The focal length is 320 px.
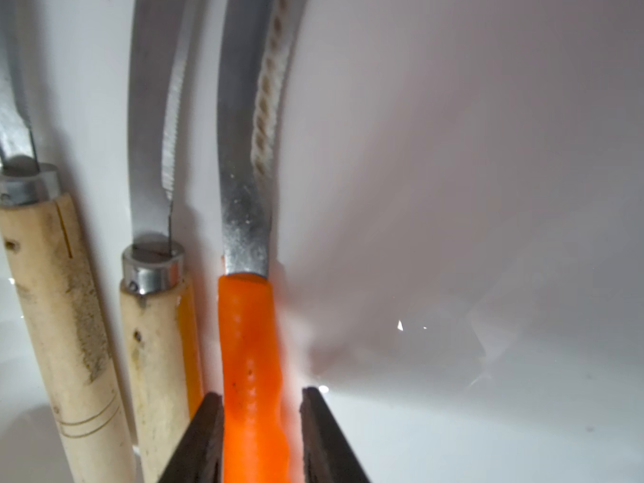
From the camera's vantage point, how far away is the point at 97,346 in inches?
4.14

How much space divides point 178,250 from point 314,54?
6.0 centimetres

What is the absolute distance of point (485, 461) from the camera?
4.25 inches

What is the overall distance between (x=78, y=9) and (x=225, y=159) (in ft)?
0.162

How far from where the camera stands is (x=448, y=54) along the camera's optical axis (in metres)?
0.066

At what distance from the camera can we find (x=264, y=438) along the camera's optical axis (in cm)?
9.6

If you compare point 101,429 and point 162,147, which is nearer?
point 162,147

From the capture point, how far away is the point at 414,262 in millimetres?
85

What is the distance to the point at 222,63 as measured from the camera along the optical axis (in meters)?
0.069

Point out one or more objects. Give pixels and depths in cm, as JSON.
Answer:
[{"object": "orange-handled sickle", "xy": [248, 339], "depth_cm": 8.7}, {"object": "white tray", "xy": [509, 201], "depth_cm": 7.6}]

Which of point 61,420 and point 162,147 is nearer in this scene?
point 162,147

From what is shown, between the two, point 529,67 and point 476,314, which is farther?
point 476,314

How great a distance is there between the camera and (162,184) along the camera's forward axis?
0.079m

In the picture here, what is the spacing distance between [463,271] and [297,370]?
5.7 cm

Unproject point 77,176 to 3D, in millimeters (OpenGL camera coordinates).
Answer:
(-76, 19, -86)

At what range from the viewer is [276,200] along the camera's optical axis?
8.3 centimetres

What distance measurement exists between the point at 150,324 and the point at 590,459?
0.401ft

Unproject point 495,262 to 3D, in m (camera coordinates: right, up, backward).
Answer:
(0.039, -0.004, -0.082)
